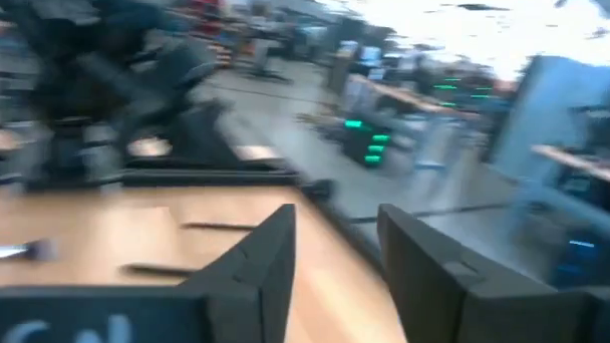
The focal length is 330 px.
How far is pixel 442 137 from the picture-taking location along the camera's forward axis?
12.198ft

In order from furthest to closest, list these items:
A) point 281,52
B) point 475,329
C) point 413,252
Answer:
point 281,52, point 413,252, point 475,329

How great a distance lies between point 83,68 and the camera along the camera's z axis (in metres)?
0.340

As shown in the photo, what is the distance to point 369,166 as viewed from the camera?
12.073ft

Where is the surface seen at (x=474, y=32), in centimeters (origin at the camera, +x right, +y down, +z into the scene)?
(184.8, -152.0, 355.1)

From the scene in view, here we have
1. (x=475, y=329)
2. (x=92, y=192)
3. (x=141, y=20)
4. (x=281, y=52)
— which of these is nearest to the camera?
(x=475, y=329)

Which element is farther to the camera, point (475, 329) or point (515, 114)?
point (515, 114)

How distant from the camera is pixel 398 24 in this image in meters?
3.834

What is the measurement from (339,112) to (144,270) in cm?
395.2

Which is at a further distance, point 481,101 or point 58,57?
point 481,101

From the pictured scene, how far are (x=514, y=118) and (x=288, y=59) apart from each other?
2.908m

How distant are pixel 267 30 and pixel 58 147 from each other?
439.9cm

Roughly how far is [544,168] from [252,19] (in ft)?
12.157

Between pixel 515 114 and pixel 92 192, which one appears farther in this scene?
pixel 515 114

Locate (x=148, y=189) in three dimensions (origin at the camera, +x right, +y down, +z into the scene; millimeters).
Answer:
(-242, 27, 500)

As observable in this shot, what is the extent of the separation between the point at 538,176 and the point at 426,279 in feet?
10.441

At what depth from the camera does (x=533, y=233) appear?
2964 mm

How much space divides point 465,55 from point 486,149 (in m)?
1.134

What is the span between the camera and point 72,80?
353 mm

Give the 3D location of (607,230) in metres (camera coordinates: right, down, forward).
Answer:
(1.926, 0.373, 2.095)

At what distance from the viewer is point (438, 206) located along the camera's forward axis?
3.265 m

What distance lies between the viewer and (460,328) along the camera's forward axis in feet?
0.204

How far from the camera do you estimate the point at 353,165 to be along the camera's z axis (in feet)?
12.149
